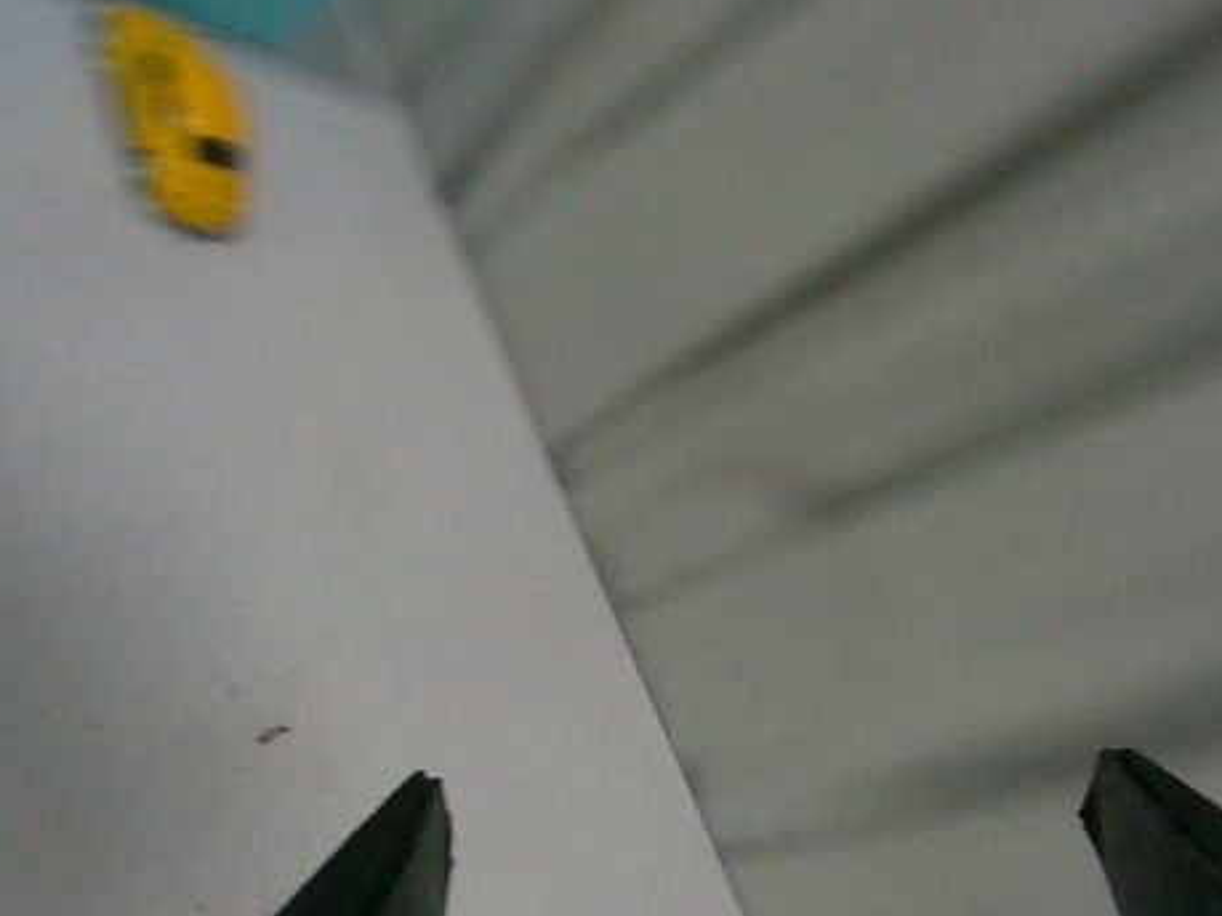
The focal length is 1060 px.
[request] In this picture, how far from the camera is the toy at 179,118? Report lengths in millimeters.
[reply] 396
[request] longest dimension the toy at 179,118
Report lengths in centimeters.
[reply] 8.9
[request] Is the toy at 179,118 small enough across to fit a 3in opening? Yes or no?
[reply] Yes
